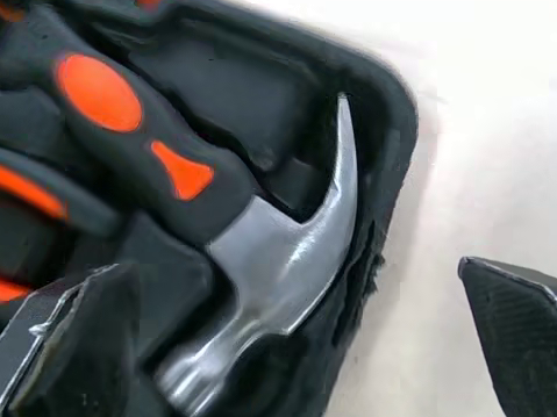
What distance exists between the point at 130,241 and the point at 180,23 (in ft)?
0.260

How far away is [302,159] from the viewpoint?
0.508 feet

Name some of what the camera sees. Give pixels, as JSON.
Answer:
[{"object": "hammer", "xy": [227, 227]}]

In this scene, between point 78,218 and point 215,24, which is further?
point 215,24

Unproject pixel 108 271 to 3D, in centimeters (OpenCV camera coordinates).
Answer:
(-3.1, 1.2, 8.2)

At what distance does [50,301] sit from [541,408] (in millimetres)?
78

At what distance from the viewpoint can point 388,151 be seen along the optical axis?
0.485 feet

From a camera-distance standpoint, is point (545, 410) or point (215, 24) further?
point (215, 24)

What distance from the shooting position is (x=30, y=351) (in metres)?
0.058

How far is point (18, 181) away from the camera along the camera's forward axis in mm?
135

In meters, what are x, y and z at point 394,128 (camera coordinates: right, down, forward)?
(0.036, -0.025, 0.149)

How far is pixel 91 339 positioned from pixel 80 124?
8.9 cm

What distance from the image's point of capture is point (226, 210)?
0.437 ft

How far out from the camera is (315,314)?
0.453 feet

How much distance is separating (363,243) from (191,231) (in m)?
0.052

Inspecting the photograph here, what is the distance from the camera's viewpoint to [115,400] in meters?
0.076

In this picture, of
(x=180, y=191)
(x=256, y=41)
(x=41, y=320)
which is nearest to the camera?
(x=41, y=320)

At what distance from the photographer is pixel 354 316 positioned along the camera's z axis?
13.9 cm
